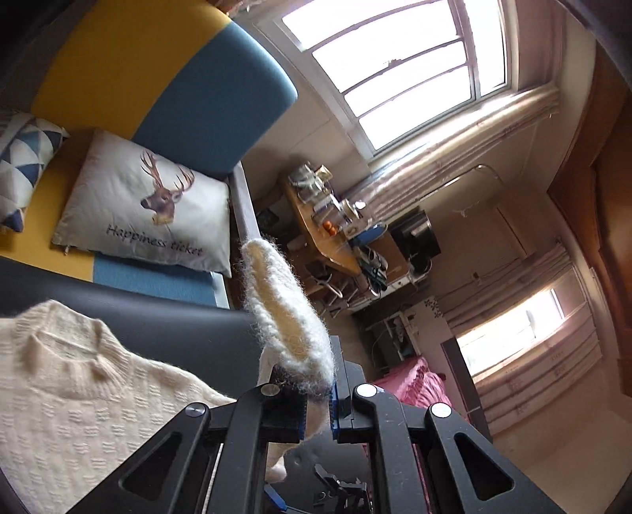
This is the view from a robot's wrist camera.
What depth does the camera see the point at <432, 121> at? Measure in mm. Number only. 1186
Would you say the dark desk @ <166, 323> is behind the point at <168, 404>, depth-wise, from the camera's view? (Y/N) Y.
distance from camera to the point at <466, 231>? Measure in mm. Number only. 2396
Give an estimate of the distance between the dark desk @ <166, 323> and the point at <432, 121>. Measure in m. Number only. 1.678
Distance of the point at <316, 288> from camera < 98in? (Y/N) Y.
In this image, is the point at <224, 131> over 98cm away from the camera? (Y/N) N.
